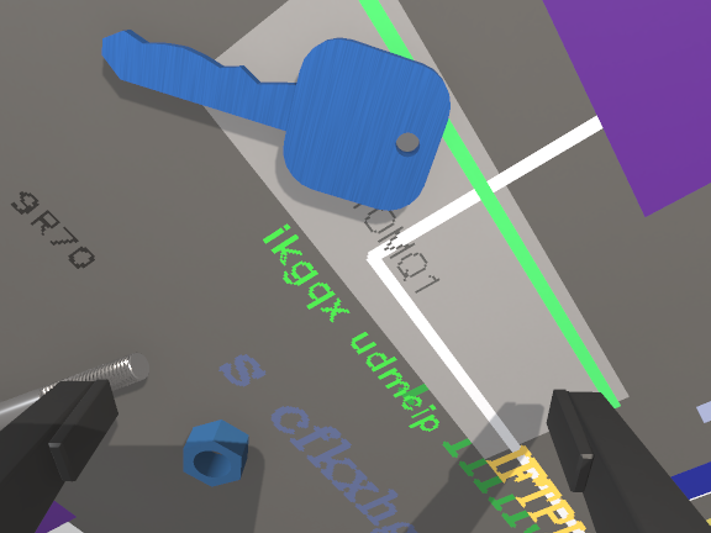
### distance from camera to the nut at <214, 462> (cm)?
12.6 centimetres.

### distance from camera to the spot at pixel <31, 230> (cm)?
10.4 centimetres.

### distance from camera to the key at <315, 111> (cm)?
8.6 centimetres.

